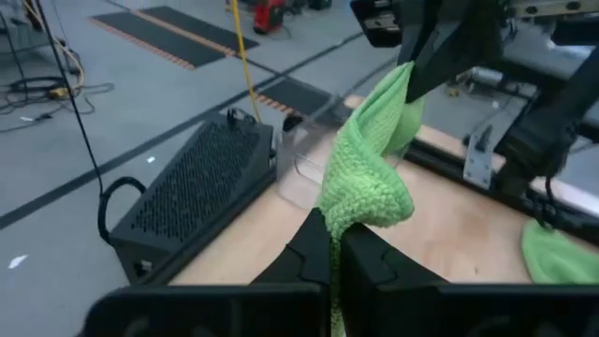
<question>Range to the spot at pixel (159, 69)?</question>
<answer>~247.1 cm</answer>
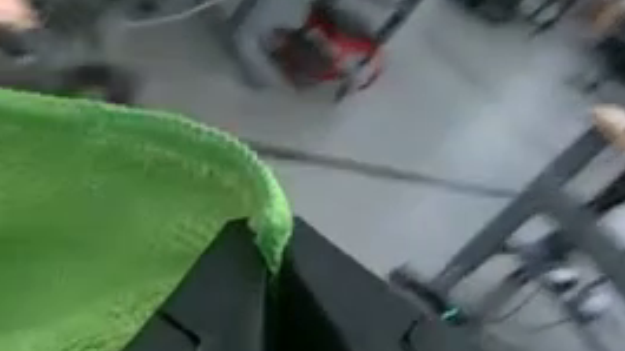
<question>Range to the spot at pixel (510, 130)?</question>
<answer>~480.4 cm</answer>
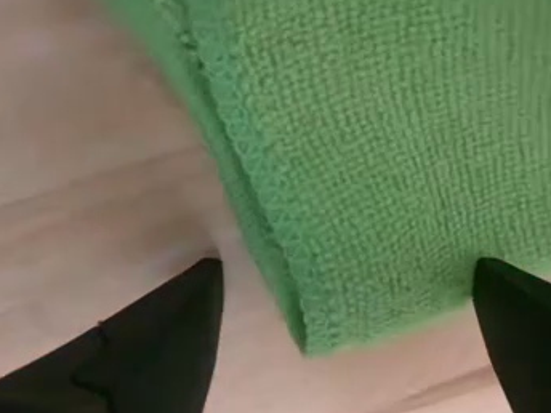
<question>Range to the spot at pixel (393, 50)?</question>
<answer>~9.0 cm</answer>
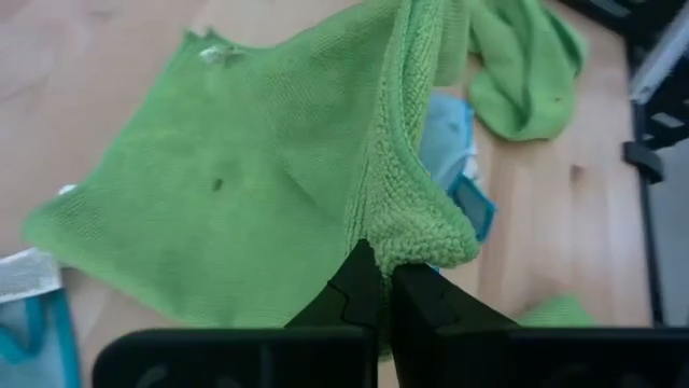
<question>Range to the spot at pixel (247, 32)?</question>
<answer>~27.7 cm</answer>
